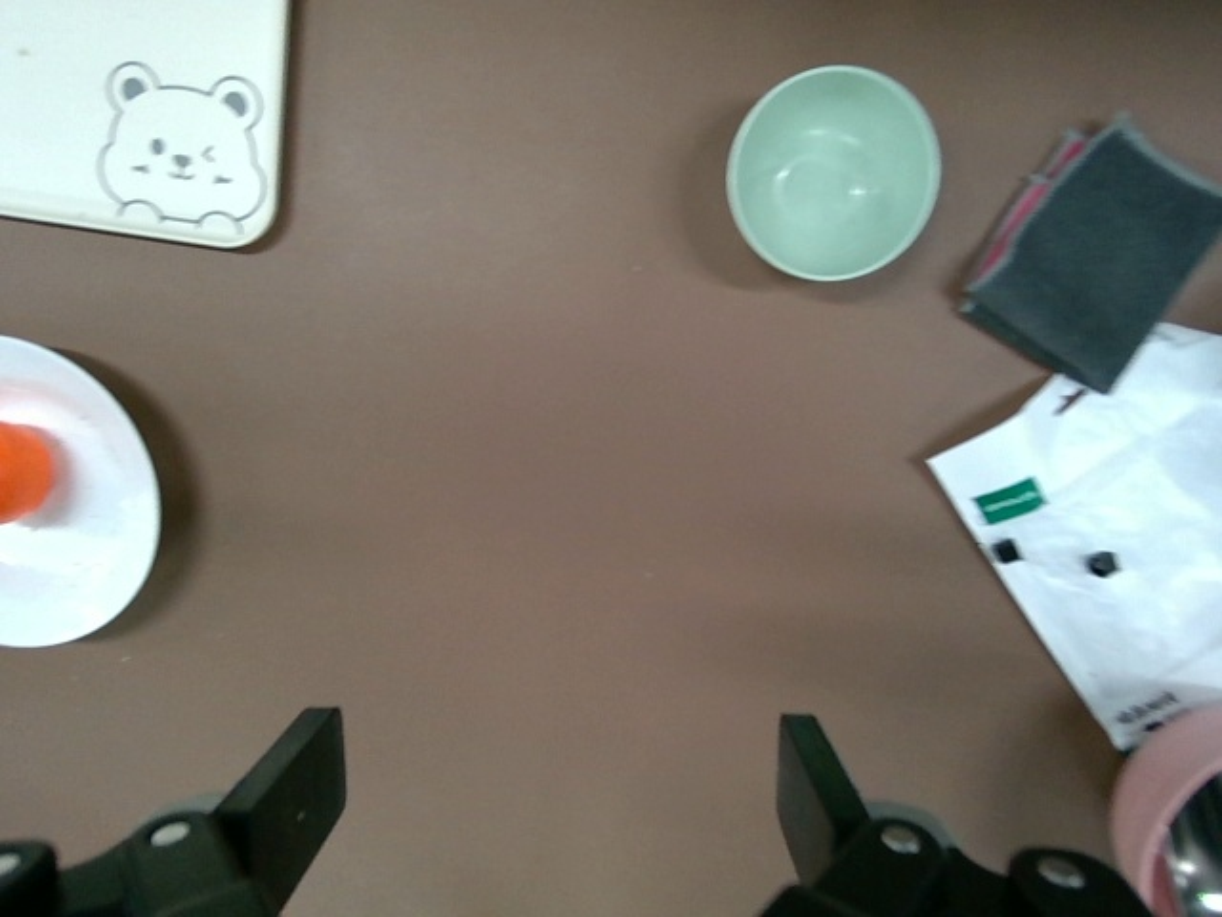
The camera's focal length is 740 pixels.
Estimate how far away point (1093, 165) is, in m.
0.456
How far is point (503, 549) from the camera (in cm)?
53.8
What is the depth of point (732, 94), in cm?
47.6
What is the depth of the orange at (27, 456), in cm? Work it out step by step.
True size ~ 6.2 cm
Edge pixels: (27, 426), (27, 514)
Apparent size = 514 - 426 = 88 px
Depth = focal length * true size / apparent size = 740 * 6.2 / 88 = 52.1 cm
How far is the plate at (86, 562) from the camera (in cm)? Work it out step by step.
True size ~ 19.5 cm
Edge pixels: (81, 367), (81, 637)
Apparent size = 637 - 367 = 270 px
Depth = focal length * true size / apparent size = 740 * 19.5 / 270 = 53.4 cm
